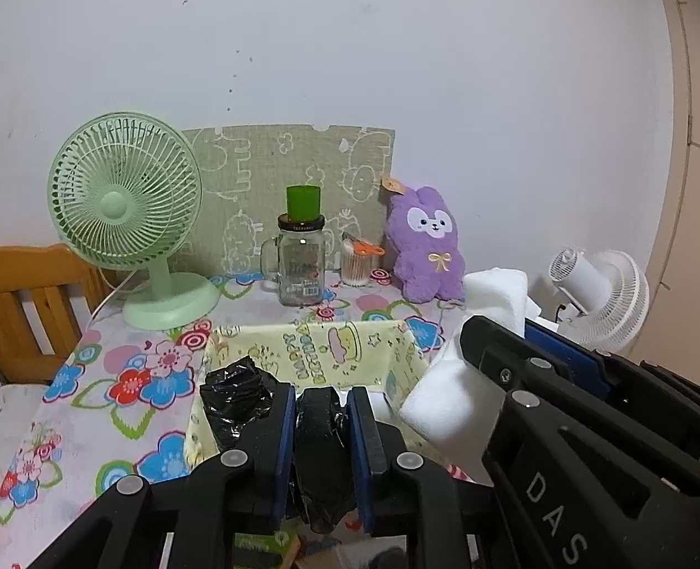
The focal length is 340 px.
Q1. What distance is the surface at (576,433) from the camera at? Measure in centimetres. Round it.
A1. 5

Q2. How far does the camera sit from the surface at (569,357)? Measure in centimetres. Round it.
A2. 11

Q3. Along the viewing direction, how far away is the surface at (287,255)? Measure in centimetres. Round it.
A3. 50

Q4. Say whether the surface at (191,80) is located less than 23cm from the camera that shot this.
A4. No

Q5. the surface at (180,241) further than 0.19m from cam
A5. Yes

